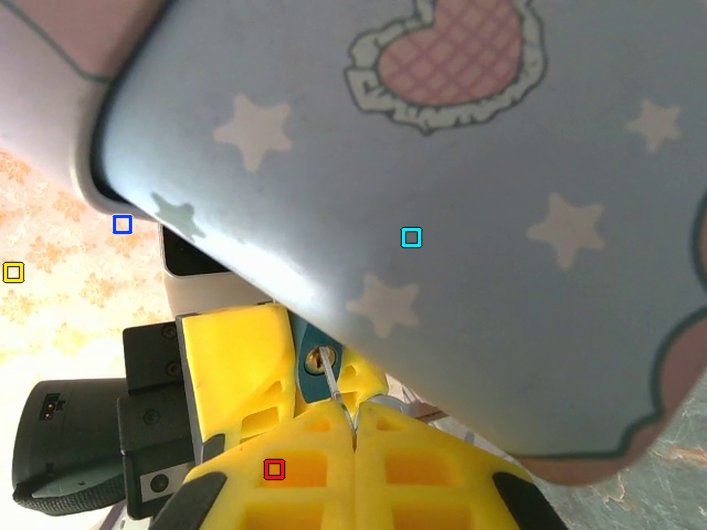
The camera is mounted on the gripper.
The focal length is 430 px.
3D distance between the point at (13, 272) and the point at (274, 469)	31 inches
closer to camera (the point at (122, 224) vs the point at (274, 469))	the point at (274, 469)
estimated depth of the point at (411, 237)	2 inches
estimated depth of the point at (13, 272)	26 inches
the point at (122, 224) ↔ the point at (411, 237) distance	29 inches
